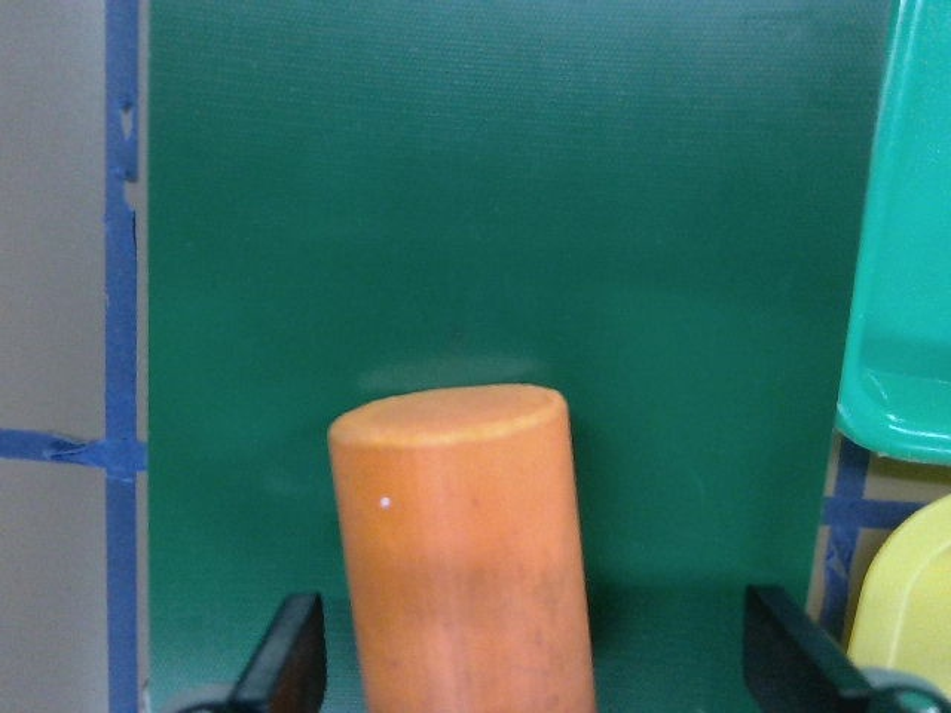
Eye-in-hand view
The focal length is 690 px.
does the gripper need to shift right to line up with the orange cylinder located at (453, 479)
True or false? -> False.
